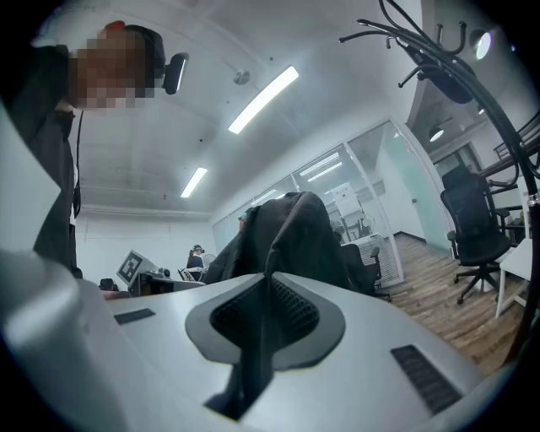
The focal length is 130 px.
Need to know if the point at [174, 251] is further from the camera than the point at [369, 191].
yes
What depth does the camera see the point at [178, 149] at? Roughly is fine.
2.5 m
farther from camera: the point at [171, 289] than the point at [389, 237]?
no
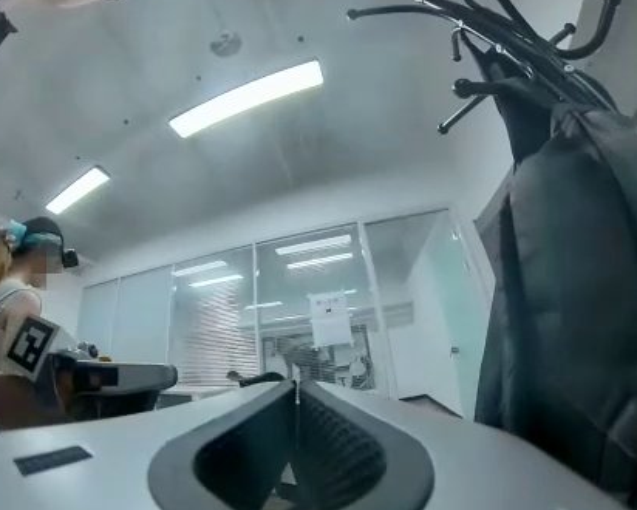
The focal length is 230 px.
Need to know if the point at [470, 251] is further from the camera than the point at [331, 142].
no
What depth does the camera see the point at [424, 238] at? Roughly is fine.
2.4 m
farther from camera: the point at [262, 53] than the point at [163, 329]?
no
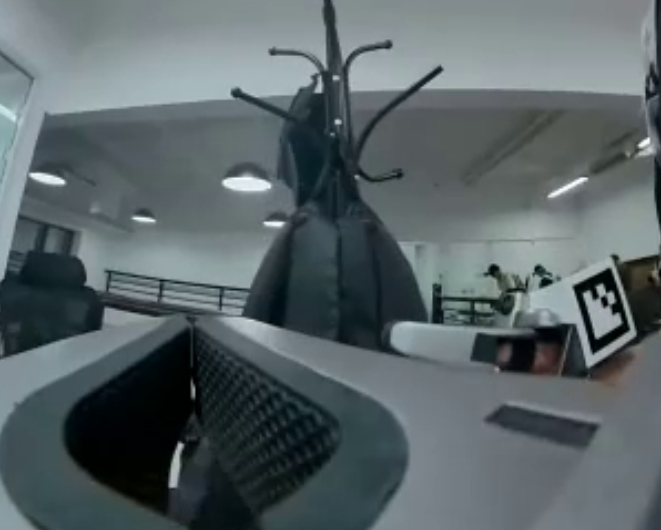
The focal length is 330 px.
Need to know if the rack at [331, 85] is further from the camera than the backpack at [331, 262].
yes
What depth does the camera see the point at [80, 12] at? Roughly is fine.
1.6 m
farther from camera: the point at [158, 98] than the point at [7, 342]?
yes
